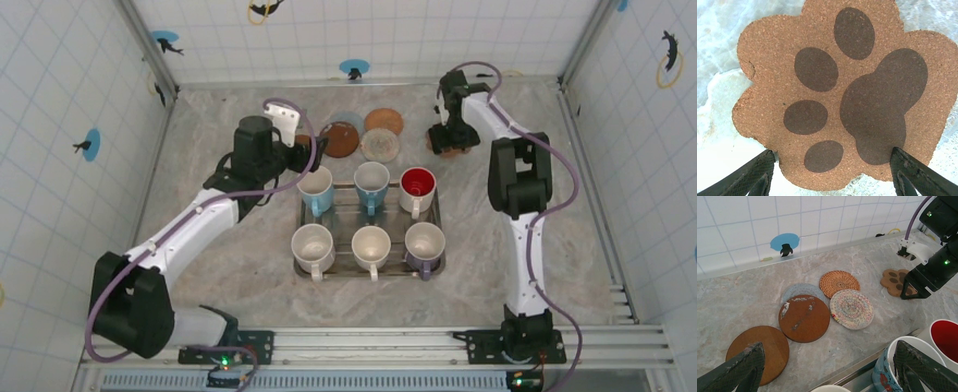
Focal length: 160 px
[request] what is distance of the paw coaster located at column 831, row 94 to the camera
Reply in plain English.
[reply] Seen from the camera, the paw coaster located at column 831, row 94 lies at a depth of 8.5 centimeters.
